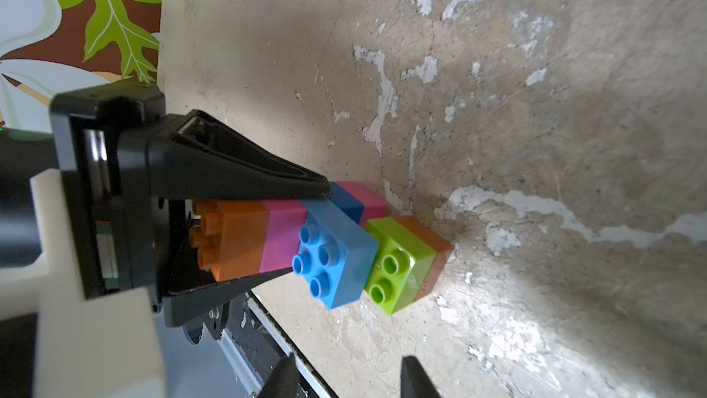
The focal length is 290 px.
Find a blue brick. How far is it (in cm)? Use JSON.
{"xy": [336, 253], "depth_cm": 12.7}
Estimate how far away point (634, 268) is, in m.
0.109
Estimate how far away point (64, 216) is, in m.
0.105
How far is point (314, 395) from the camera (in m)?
0.241
